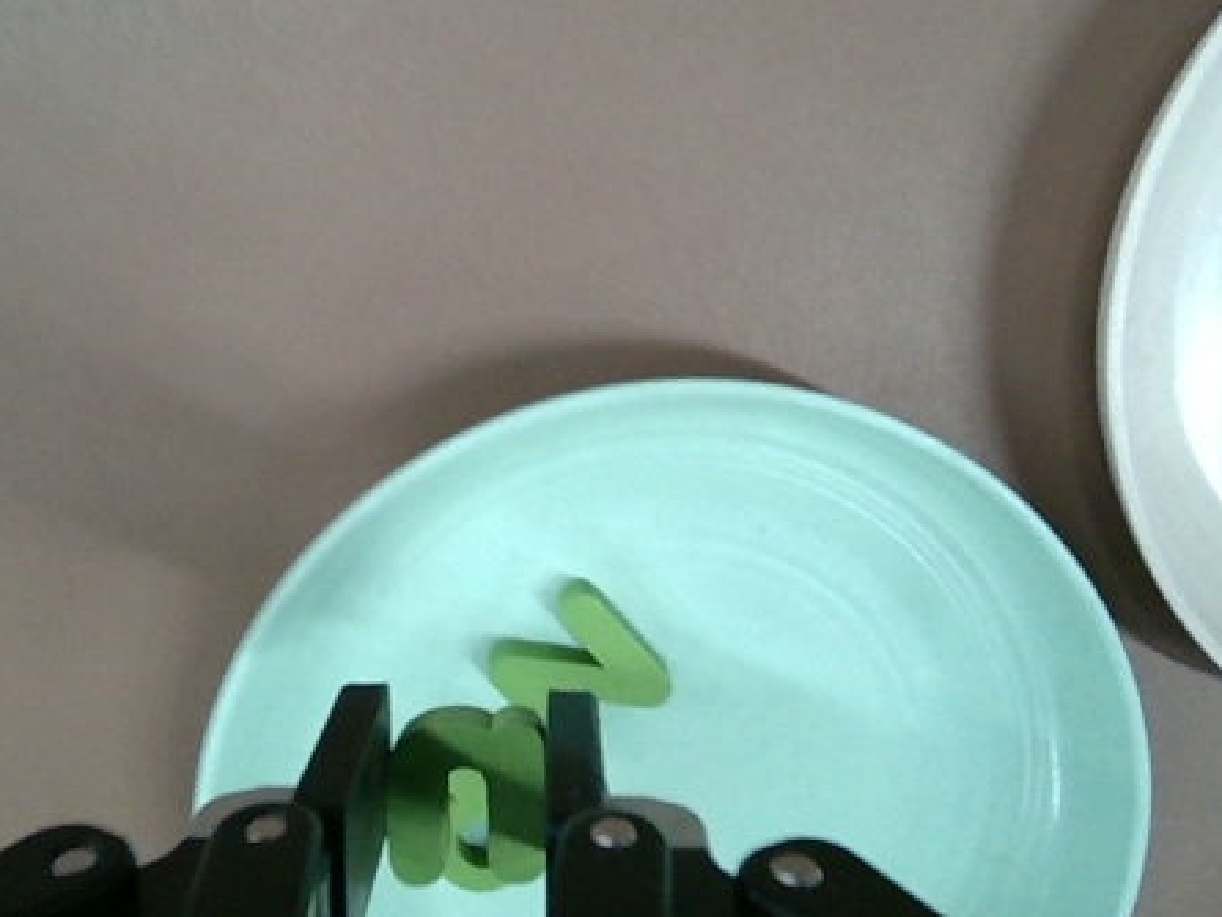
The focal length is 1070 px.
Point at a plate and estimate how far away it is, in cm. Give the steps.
Location: (893, 657)
Edges: (309, 551), (1143, 745)
Apparent size = √((1143 − 309)² + (745 − 551)²) = 856 px
Physical size ≈ 17.9 cm
Depth = focal length × physical size / apparent size = 1070 × 17.9 / 856 = 22.4 cm
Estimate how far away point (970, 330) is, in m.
0.23
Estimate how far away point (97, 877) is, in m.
0.11
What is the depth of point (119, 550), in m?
0.23
